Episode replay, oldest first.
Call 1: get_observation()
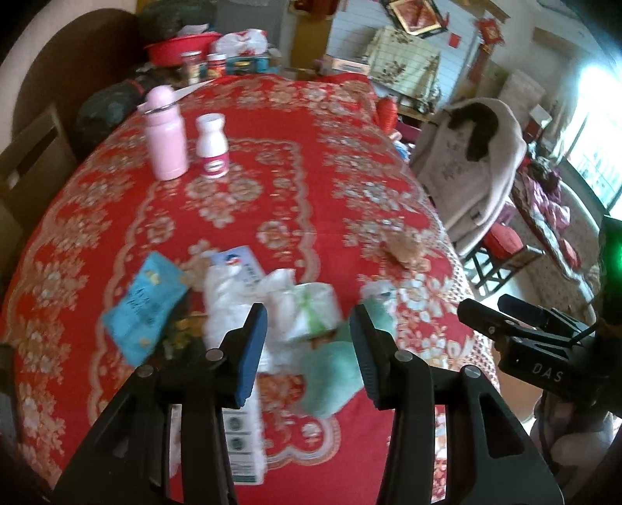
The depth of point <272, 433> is 18 cm.
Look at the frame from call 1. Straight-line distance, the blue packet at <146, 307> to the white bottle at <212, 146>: 26 cm.
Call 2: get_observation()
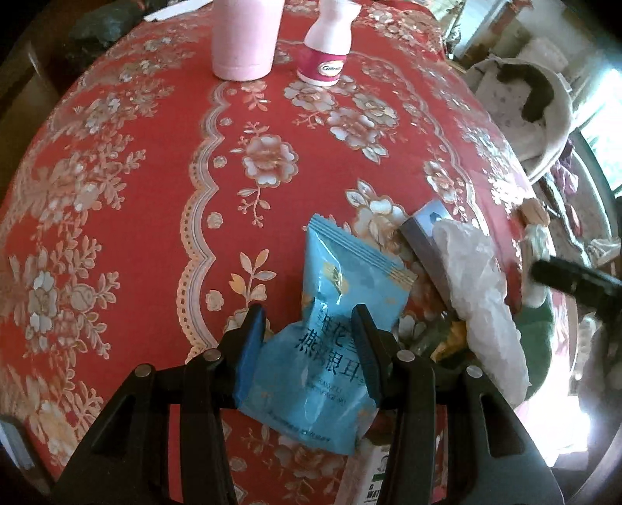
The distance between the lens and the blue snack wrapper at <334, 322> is 11 cm.
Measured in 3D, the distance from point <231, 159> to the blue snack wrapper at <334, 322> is 13 cm.
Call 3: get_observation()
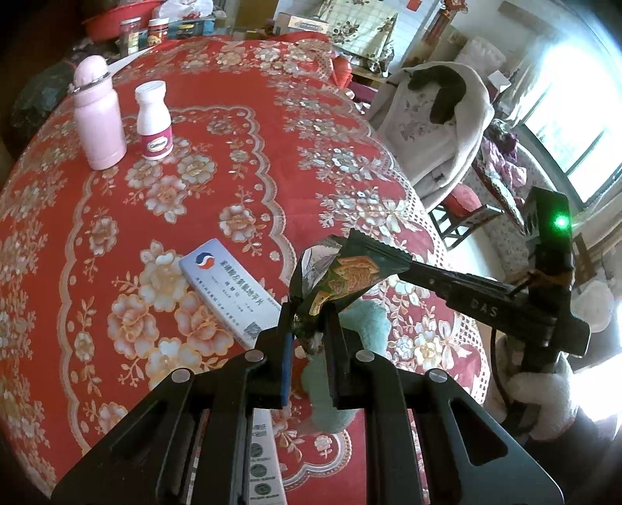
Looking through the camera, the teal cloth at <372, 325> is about 20 cm away.
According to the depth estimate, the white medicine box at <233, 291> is 20 cm from the camera.
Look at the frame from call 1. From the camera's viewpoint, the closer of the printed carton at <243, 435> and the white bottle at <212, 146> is the printed carton.
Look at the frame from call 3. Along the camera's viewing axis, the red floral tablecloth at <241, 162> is 31 cm out.
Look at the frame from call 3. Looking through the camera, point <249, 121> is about 37 cm away.
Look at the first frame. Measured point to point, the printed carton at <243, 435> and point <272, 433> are 6 cm apart.
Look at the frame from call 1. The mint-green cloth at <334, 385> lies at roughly 17 cm from the camera.
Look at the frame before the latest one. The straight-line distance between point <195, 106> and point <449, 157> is 28 cm.
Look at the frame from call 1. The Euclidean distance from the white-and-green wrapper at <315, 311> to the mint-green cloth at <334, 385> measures 8 cm.
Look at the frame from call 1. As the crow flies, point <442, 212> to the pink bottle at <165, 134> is 96 cm.
